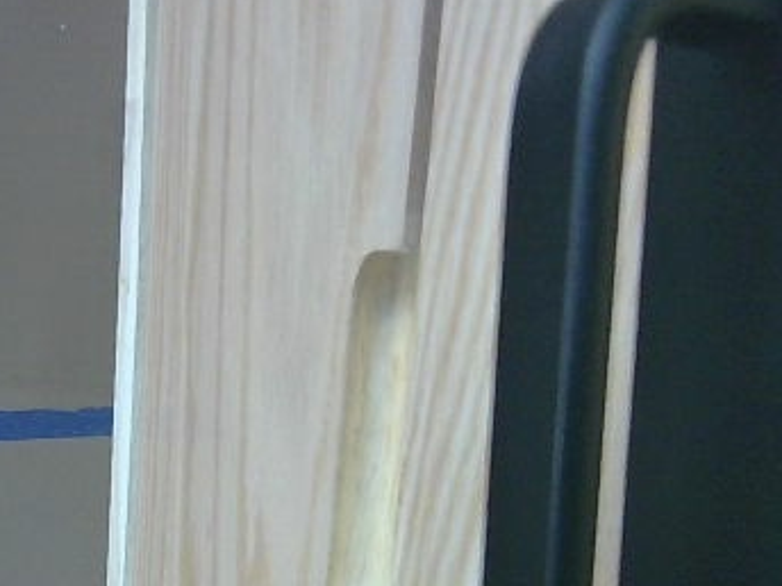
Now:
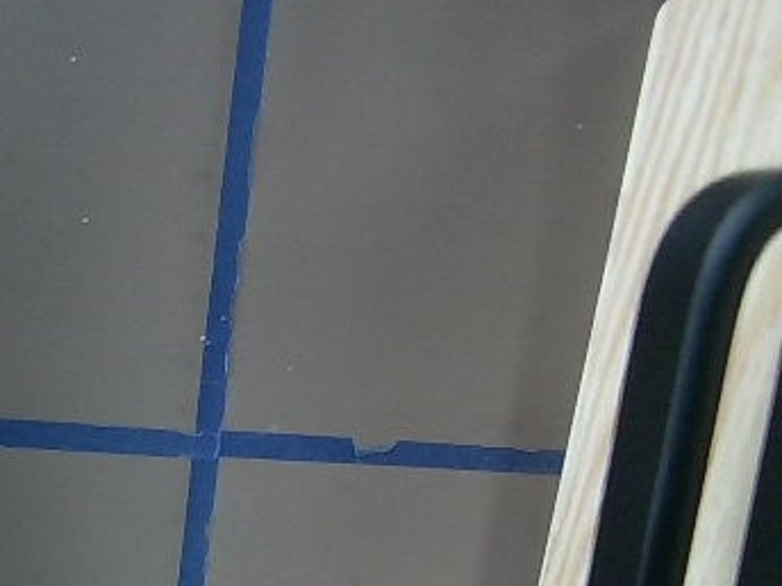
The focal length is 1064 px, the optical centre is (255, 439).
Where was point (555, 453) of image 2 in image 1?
[103, 410]
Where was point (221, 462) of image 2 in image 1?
out of view
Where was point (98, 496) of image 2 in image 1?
out of view
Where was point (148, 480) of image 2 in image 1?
out of view
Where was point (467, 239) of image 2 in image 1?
out of view
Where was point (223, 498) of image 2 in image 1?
out of view
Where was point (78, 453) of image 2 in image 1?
out of view
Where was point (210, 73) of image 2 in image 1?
out of view
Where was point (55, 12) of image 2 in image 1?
out of view
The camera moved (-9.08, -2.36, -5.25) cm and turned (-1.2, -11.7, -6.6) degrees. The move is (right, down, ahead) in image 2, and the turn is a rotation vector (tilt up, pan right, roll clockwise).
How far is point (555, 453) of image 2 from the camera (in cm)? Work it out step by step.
Same point in image 1: (103, 410)
Lens distortion: small
Without the rotation = (103, 410) rotated by (1.2, 11.7, 6.6) degrees = (326, 383)
Disparity in x = 326 − 555 = -229 px
Pixels from centre = 326 − 255 = 71 px
Depth = (focal length × move right − pixels from centre × move ahead) / disparity = (1064 × (-9.08) − 71 × (-5.25)) / (-229) = (-9661.12 − (-372.75)) / (-229) = -9288.37 / (-229) = 40.6 cm
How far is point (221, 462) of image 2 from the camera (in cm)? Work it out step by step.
Same point in image 1: out of view, so can't triangulate
Depth ≈ 37.6 cm
